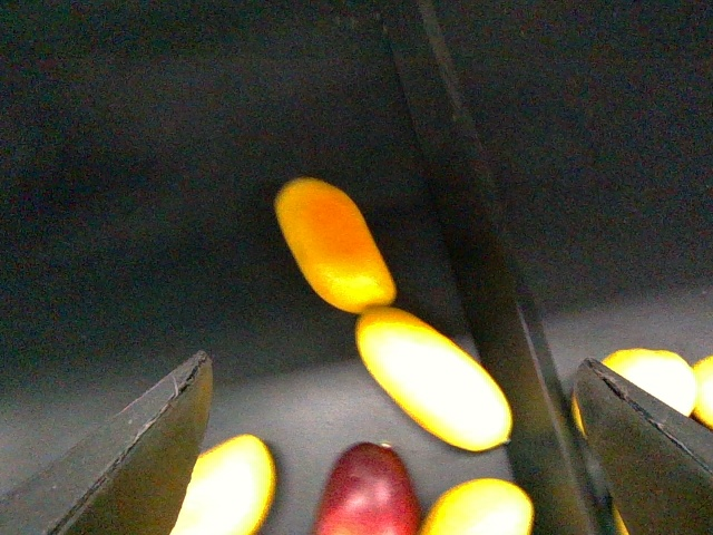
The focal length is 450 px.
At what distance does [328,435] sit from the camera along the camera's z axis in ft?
1.079

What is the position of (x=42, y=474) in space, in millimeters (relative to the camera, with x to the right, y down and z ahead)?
(-46, 29, 64)

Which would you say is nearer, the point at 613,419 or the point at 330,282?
the point at 613,419

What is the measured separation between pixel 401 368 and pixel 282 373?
106 mm

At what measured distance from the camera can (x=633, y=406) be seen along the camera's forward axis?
8.0 centimetres

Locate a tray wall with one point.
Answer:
(480, 280)

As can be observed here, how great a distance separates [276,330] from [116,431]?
297 mm

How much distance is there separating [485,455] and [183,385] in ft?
0.945

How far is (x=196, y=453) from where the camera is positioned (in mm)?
91

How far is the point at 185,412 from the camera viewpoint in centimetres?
8.4

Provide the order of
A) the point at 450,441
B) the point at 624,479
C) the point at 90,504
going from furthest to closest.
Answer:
the point at 450,441, the point at 624,479, the point at 90,504

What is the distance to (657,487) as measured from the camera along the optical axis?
0.249 ft

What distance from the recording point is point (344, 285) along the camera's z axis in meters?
0.342

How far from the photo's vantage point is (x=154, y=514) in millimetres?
77

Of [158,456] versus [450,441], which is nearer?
[158,456]

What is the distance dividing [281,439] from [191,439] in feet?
0.848

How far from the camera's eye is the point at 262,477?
285 mm

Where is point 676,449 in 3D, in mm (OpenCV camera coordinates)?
(52, 29, 72)
